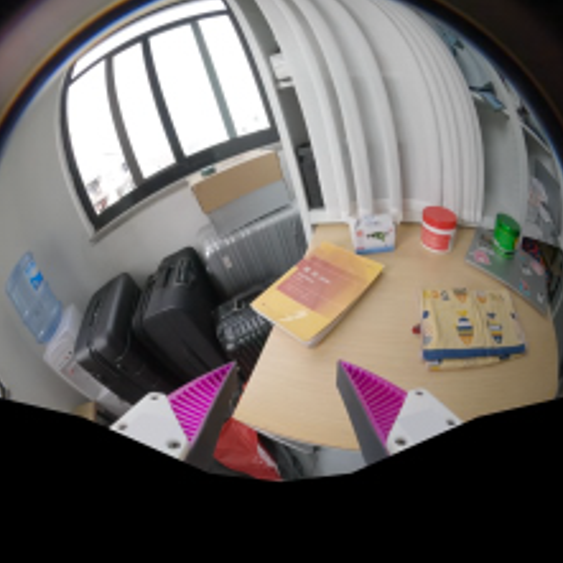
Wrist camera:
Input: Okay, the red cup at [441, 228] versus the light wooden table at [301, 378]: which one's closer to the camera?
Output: light wooden table
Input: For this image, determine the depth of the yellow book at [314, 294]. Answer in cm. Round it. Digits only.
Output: 42
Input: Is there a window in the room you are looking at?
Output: Yes, there is a window in the room.
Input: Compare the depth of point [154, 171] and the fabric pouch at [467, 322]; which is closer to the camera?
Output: fabric pouch at [467, 322]
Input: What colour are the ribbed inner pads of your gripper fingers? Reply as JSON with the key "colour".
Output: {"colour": "magenta"}
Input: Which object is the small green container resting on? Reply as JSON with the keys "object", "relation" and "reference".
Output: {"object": "green container", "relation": "on", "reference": "laptop"}
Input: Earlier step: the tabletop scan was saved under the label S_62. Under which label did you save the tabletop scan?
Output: The tabletop scan was saved under the label S_62.
